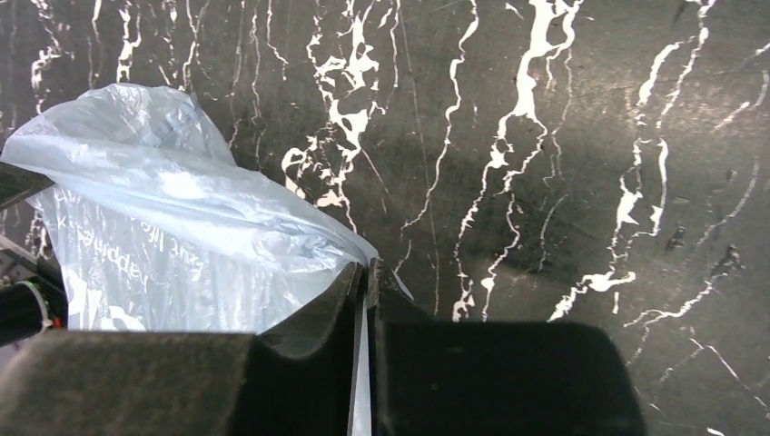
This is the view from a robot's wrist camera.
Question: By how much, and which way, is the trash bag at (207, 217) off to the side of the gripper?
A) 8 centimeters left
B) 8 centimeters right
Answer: A)

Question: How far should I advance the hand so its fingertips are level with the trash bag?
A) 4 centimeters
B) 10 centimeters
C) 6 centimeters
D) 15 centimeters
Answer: A)

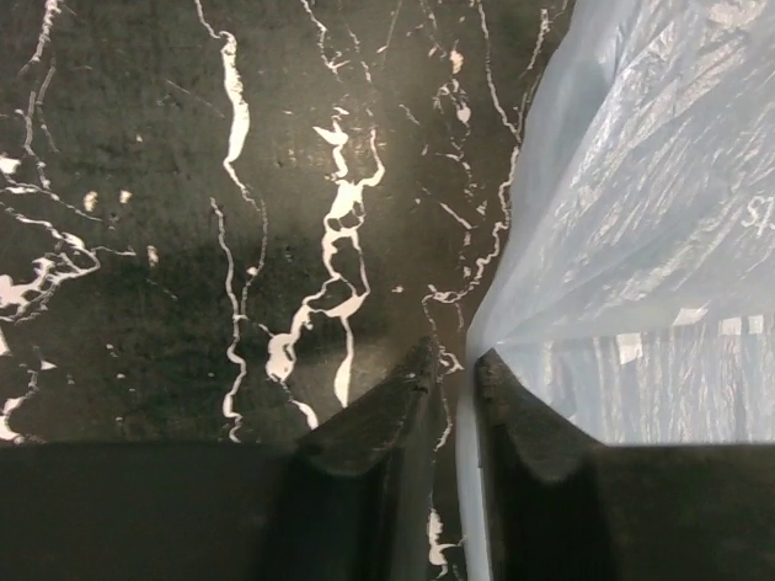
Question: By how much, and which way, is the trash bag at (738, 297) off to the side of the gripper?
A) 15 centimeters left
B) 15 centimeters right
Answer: B)

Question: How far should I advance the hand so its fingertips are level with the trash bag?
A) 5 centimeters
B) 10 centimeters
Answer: B)

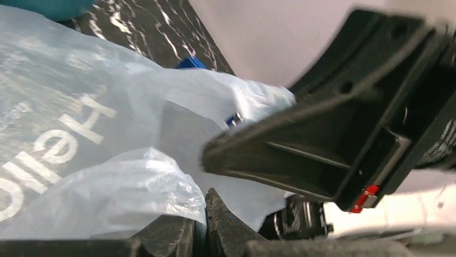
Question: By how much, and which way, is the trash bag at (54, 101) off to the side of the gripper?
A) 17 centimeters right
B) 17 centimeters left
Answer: B)

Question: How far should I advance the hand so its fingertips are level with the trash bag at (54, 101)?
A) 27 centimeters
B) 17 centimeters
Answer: B)

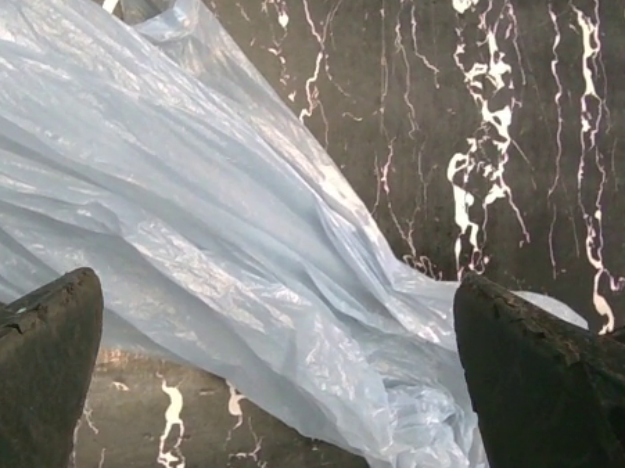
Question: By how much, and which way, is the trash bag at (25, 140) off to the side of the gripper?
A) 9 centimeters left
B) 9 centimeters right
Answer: A)

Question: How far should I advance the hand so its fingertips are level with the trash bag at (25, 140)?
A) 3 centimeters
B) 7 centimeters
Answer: B)

